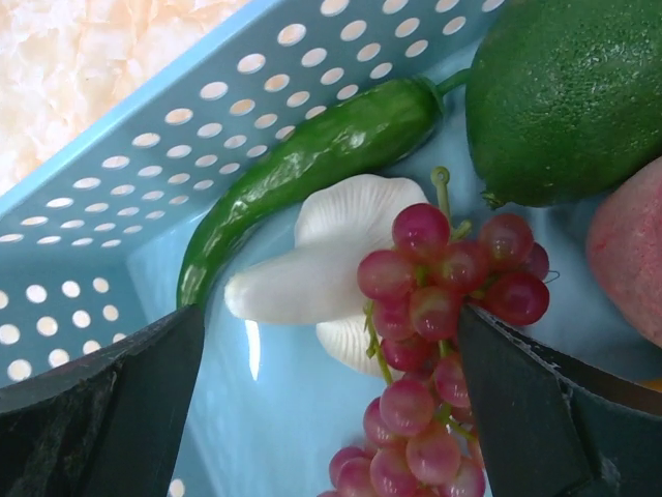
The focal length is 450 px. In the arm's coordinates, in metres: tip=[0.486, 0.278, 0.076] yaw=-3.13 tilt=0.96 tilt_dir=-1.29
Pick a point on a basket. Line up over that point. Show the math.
Basket: pixel (56, 269)
Where the gripper would land: (351, 308)
Offset right in the image ≈ -0.130 m
Offset up in the image ≈ 0.013 m
Image right, in the arm's axes = (cos(yaw), sin(yaw)) = (cos(-3.13), sin(-3.13)) = (-1.000, -0.012)
Image up, in the arm's axes = (-sin(yaw), cos(yaw)) = (0.012, -1.000)
Move = offset right · image right + offset up · image up = -0.130 · (-1.000, -0.012) + 0.013 · (0.012, -1.000) = (0.130, -0.011) m
Target = tip + move = (0.486, 0.278) + (0.130, -0.011) = (0.616, 0.267) m
Length of the move = √(0.130² + (-0.011)²) = 0.130 m
Already lined up (within 0.02 m)? 0.130 ≥ 0.02, so no
